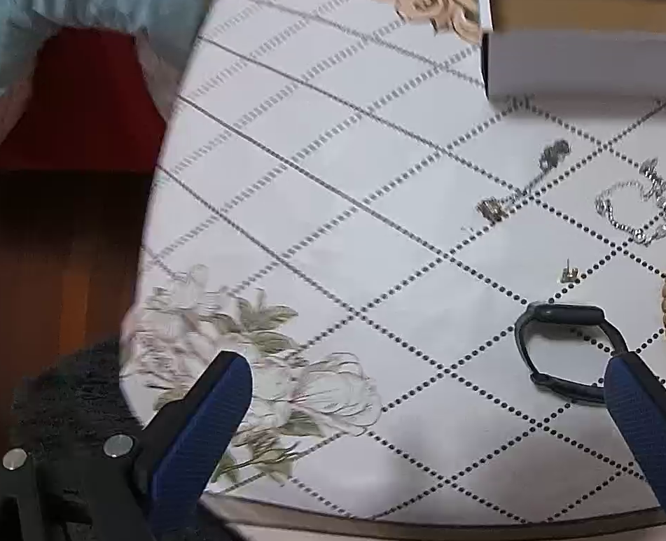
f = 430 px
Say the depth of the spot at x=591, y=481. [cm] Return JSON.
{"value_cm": 19.6}
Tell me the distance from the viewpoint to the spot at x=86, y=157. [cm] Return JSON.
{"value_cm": 65.4}
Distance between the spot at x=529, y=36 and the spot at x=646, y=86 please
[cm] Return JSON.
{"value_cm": 10.0}
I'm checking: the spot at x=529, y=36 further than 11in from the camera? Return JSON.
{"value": false}
